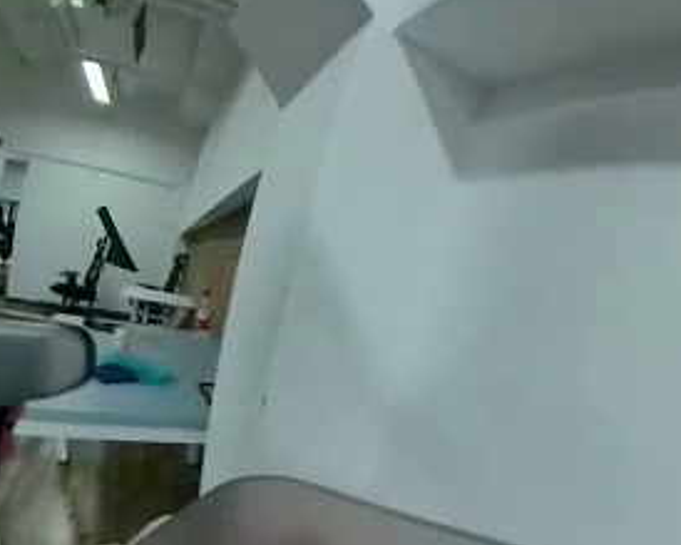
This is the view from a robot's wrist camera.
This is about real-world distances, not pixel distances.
(1) Report the point-to-point distance between point (232, 245) and point (105, 105).
Solution: around 11.9 feet
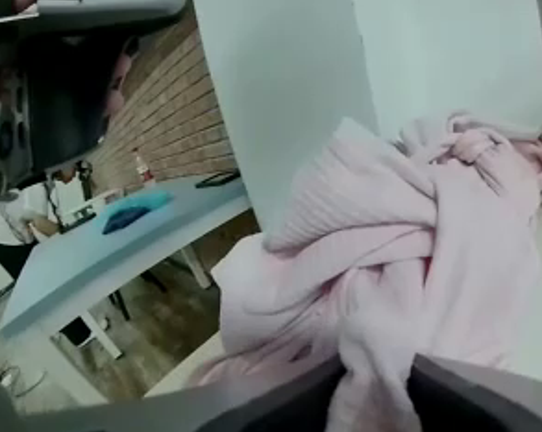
(2) Report the point-to-point distance between point (134, 324) and point (280, 71).
Solution: around 6.8 feet
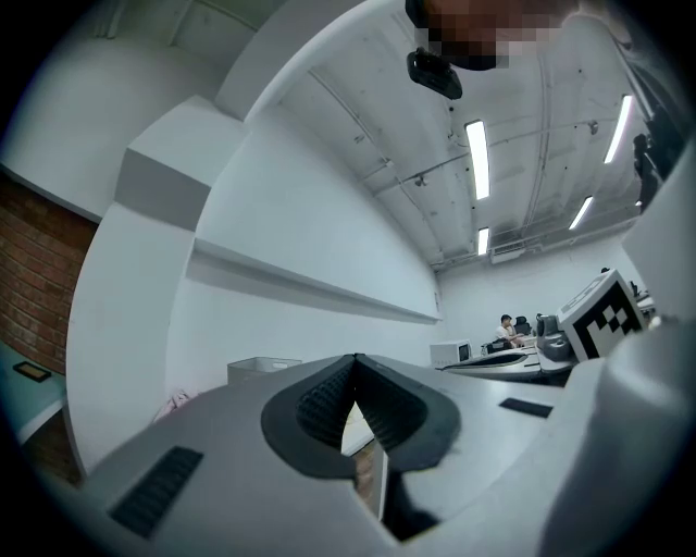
(3) Report the point-to-point distance between point (303, 327) and point (331, 337).
Solution: around 0.9 feet
